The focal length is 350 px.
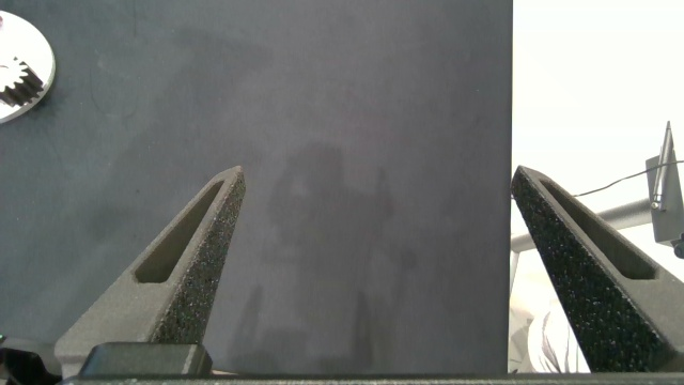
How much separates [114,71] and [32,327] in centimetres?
26.1

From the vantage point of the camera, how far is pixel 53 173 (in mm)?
331

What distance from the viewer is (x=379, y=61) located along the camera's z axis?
450 mm

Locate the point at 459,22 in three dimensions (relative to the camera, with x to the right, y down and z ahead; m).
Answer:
(0.162, -0.246, 0.499)

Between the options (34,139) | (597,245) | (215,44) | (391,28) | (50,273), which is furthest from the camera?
(391,28)

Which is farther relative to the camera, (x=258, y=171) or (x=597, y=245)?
(x=258, y=171)

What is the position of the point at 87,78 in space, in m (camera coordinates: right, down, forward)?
(-0.277, -0.122, 0.367)

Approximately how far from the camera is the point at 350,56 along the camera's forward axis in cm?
44.3

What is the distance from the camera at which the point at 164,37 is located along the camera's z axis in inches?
15.75

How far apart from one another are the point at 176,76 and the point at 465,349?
429mm

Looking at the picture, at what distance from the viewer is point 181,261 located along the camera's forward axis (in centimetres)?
8.2

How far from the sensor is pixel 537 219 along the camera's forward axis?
0.106m

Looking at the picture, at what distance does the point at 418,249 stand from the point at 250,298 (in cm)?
18.1

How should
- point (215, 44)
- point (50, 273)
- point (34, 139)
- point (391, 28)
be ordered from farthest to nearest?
point (391, 28)
point (215, 44)
point (34, 139)
point (50, 273)

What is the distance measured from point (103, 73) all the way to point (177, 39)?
0.291ft

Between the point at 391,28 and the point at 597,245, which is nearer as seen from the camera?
the point at 597,245

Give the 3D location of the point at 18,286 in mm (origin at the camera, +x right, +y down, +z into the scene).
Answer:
(-282, 80, 297)

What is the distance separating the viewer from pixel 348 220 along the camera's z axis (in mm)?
374

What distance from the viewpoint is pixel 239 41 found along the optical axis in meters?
0.419

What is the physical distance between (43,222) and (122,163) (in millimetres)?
84

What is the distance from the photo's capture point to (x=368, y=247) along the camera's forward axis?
36.9cm

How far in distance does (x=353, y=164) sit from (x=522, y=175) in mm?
286

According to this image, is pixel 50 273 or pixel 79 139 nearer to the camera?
pixel 50 273
